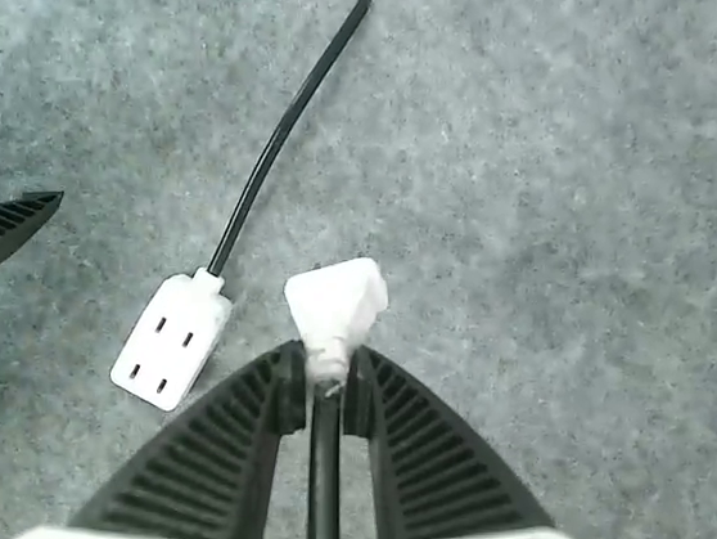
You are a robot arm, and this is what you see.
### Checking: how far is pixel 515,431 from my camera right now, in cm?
25.8 centimeters.

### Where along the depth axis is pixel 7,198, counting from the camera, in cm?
24.0 centimeters.

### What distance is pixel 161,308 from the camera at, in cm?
22.8 centimeters.

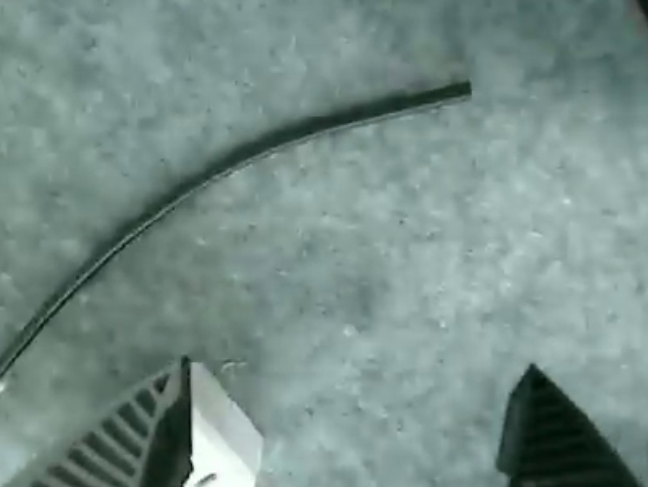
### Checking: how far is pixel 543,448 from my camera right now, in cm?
10.6 centimeters.

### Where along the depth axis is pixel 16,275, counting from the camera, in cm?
16.9 centimeters.

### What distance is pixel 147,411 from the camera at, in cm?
11.5 centimeters.

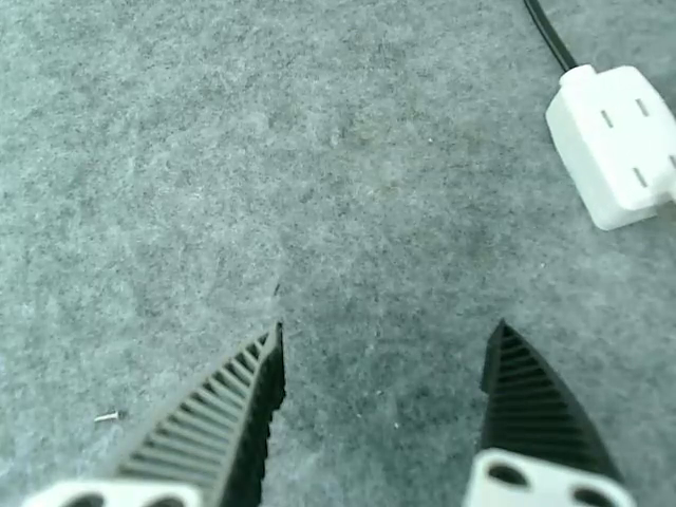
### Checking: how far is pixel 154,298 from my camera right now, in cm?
16.7 centimeters.

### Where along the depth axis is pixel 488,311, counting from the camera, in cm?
15.4 centimeters.

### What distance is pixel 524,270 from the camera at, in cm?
15.7 centimeters.

